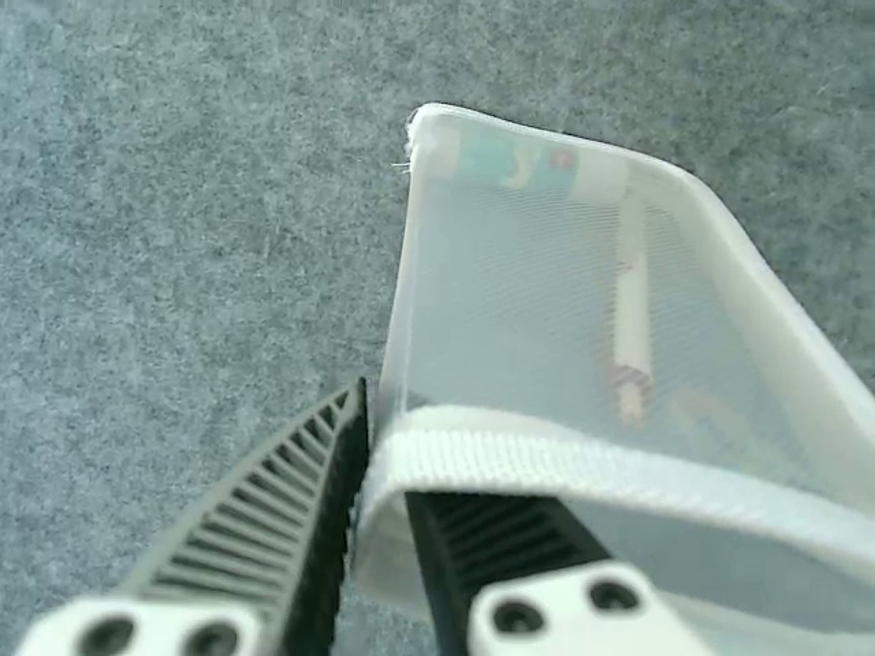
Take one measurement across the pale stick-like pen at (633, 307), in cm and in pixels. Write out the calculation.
True size ≈ 1.3 cm
Edges: (613, 308), (649, 307)
Size in pixels = √((649 - 613)² + (308 - 307)²) = 36 px
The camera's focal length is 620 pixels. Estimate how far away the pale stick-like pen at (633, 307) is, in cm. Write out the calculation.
Distance = focal length · true size / size in pixels = 620 · 1.3 / 36 = 22.4 cm
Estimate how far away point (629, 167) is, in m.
0.258
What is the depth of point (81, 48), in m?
0.255
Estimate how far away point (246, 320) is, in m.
0.262
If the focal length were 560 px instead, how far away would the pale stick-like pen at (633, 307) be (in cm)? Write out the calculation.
Distance = focal length · true size / size in pixels = 560 · 1.3 / 36 = 20.2 cm
